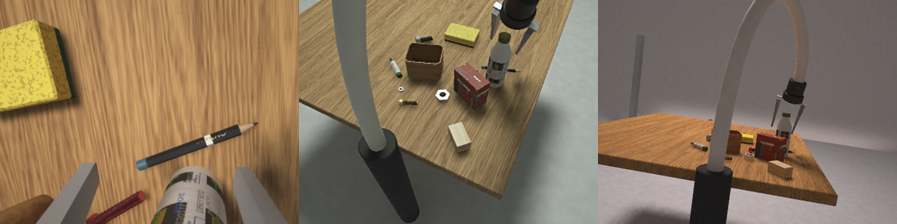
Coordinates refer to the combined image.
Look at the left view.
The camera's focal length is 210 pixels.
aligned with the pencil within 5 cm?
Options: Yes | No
Yes
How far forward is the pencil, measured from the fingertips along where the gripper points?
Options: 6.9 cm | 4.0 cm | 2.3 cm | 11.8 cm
6.9 cm
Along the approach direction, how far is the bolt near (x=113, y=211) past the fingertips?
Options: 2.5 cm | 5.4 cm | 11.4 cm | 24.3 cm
5.4 cm
